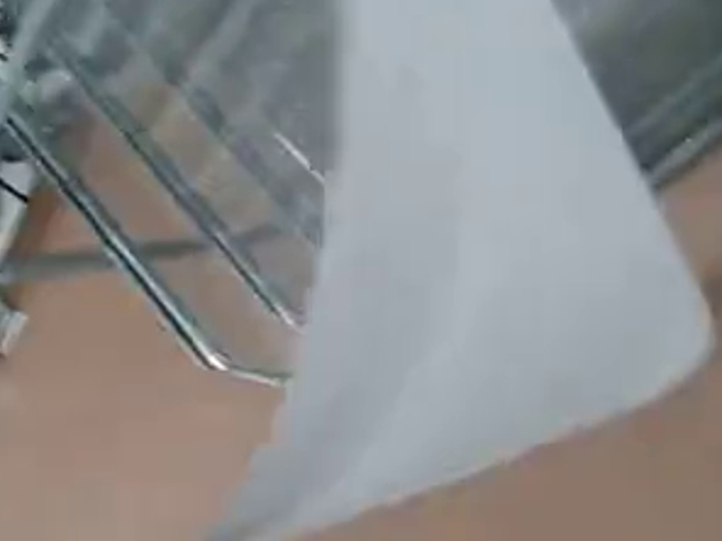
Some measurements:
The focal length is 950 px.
Looking at this photo, what's the depth of the file organizer at pixel x=215, y=28 (m)? Number only.
0.419

what is distance of the surface at x=98, y=91 to the camera
Report lengths in m. Number only.
0.469

dist the surface at x=440, y=500 to the file organizer at pixel x=215, y=28 (m)? Number only.
0.369

Compute the depth of the surface at x=313, y=25 in camera coordinates. Report lengths in m. Number only.
0.399

Which of the surface at x=267, y=13 or the surface at x=440, y=500 is the shorter distance from the camera?
surface at x=267, y=13

Along the viewing direction, how far away is the surface at x=150, y=403 (m)? Number only.
0.776

From where the camera is, is the surface at x=198, y=466 the more distant one compared to the surface at x=657, y=164?
yep

Give an estimate of the distance between the surface at x=198, y=466 and the surface at x=657, y=164. Report lengths in m. Number only.
0.464

